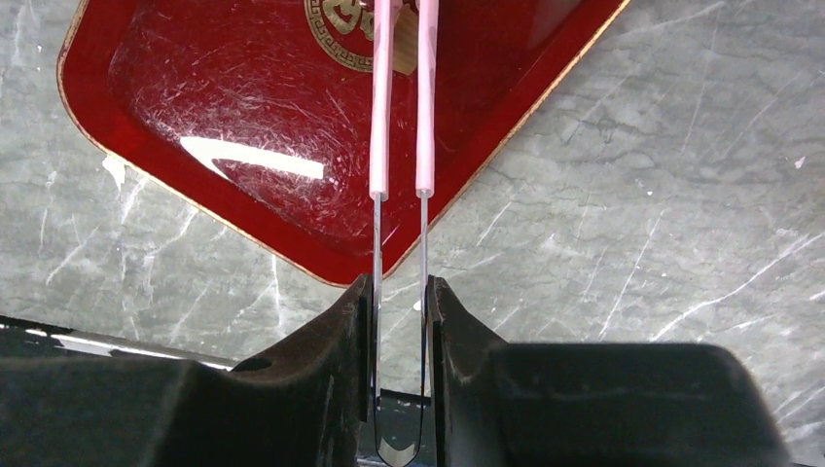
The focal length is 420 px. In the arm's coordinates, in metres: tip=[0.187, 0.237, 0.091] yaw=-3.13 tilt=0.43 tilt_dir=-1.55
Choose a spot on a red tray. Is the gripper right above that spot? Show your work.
Red tray: pixel (216, 89)
Going straight down, the gripper lands at: (410, 202)
Gap right in the picture ≈ -0.089 m
Gap up in the picture ≈ 0.057 m
Picture right, in the arm's axes = (cos(yaw), sin(yaw)) = (cos(-3.13), sin(-3.13)) = (-1.000, -0.012)
Picture up, in the arm's axes = (-sin(yaw), cos(yaw)) = (0.012, -1.000)
Move = gap right · picture right + gap up · picture up = -0.089 · (-1.000, -0.012) + 0.057 · (0.012, -1.000) = (0.090, -0.056) m
New position = tip + move = (0.187, 0.237) + (0.090, -0.056) = (0.277, 0.181) m
Distance to move = √(0.090² + (-0.056)²) = 0.106 m
Lined up (within 0.02 m)? 0.106 ≥ 0.02, so no
